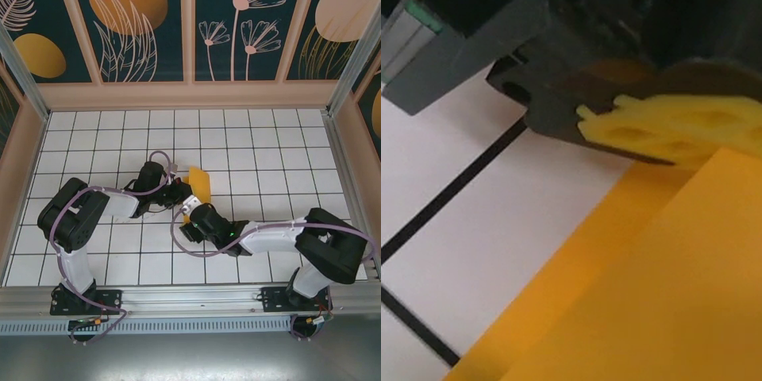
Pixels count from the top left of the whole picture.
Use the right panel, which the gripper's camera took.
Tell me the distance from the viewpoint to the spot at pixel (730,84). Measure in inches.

~2.8 inches.

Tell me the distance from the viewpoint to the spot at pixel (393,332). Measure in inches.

~5.2 inches.

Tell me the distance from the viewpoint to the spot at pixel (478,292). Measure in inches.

~5.5 inches.

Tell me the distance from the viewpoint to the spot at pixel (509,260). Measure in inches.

~5.8 inches.

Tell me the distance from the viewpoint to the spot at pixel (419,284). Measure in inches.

~5.5 inches.

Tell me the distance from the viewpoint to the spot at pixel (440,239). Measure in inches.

~5.8 inches.

